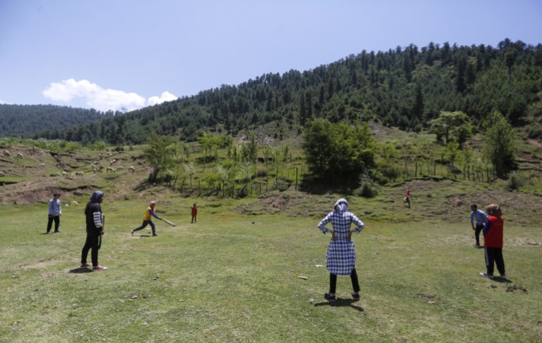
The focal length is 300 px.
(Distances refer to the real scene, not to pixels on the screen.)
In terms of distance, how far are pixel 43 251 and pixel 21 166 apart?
202 feet

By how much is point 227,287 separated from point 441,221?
2924 centimetres

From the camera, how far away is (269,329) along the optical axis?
6551 millimetres

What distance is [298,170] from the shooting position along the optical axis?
183 feet

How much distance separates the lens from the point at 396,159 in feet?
190

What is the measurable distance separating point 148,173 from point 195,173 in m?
10.5

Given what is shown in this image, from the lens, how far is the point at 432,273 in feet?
38.4

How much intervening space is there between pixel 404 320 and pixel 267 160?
49021 millimetres

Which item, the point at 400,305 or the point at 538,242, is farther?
the point at 538,242

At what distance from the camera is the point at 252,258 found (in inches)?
543

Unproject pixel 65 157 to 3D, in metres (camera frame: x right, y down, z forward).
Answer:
(-52.49, -3.51, 76.38)

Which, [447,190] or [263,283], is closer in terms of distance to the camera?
[263,283]

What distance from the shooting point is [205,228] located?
25.4 metres

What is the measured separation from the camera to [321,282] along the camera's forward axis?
10.3 m

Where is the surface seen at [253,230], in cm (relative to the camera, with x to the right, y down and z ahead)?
(-146, 499, 2533)

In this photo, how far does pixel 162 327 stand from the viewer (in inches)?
251

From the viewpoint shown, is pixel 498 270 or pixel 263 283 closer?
pixel 263 283

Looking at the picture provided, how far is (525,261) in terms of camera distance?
1392 cm

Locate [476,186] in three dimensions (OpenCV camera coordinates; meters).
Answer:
(27.96, 2.06, 40.69)

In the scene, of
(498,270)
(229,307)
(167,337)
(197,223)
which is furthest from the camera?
(197,223)

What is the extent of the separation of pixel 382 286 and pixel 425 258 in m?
6.17

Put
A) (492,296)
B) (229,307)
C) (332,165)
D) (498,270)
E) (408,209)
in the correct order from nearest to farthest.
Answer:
(229,307), (492,296), (498,270), (408,209), (332,165)

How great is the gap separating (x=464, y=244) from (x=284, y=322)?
1719 centimetres
